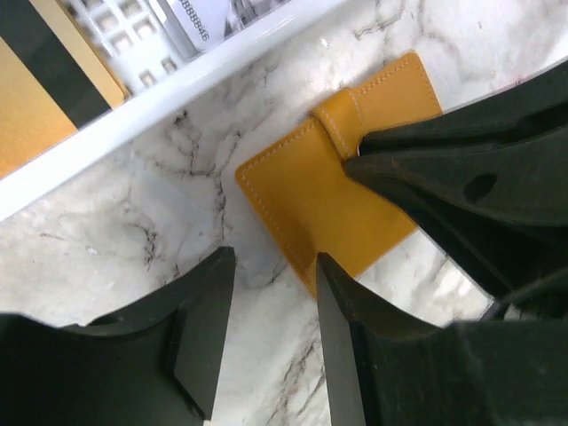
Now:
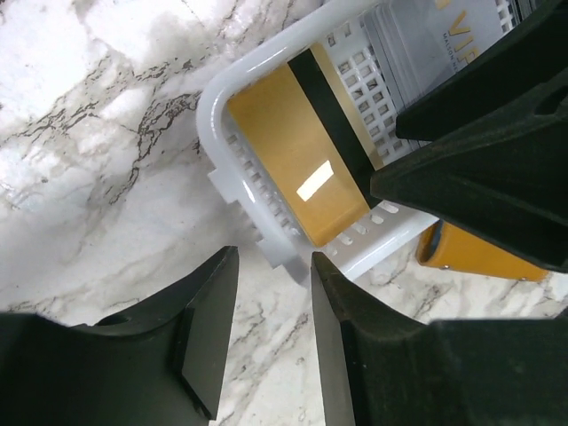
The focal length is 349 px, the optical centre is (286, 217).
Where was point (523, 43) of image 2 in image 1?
moved
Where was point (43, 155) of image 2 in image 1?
out of view
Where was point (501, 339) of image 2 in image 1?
on the gripper
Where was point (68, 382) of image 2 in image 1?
on the gripper
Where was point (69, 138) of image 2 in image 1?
out of view
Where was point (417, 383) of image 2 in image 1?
on the gripper
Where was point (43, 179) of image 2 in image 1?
out of view
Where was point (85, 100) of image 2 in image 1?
out of view
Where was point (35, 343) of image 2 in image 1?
on the gripper
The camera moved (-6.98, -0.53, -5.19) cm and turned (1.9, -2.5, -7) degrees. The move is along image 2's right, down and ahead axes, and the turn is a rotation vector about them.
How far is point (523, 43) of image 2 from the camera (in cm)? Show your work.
Match in image 1: it moved, so can't triangulate
Depth by eye: about 13.6 cm
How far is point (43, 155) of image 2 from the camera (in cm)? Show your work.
Match in image 1: out of view, so can't triangulate
Depth by eye: about 14.9 cm
